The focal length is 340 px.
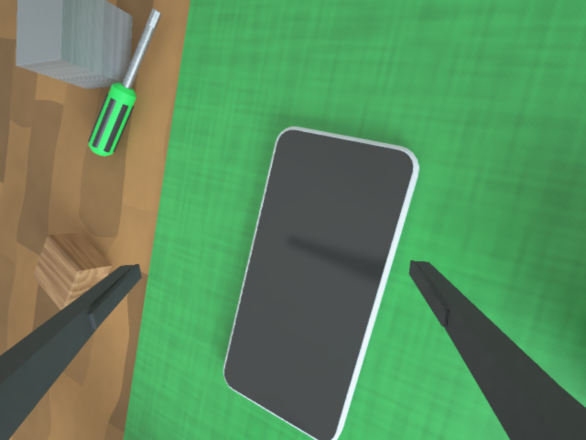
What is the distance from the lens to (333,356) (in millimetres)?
170

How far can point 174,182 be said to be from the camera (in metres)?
0.223

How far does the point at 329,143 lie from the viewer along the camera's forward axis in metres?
0.168

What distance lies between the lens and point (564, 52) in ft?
0.438

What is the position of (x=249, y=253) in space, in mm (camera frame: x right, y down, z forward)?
(-26, 20, 200)

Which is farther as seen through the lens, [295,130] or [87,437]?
[87,437]

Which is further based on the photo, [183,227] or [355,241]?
[183,227]

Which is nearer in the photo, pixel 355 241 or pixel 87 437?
pixel 355 241

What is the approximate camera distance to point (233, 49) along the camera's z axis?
7.87 inches

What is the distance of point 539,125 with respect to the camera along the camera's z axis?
138mm

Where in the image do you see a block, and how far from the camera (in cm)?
[69, 268], 23.4 cm

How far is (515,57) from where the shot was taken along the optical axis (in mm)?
140

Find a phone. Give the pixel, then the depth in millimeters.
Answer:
[318, 274], 172 millimeters

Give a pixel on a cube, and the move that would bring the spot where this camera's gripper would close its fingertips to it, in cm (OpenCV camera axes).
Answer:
[74, 40], offset (-12.5, -12.7, 7.3)

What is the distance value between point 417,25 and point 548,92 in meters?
0.063

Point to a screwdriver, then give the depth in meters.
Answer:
[121,98], 0.224 meters

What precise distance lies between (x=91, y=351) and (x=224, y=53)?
0.246 m

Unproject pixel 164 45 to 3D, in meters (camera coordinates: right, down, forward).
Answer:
(-0.086, -0.117, 0.225)

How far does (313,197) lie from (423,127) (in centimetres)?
6.1

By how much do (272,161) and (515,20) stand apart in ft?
0.405

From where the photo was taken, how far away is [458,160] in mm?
151
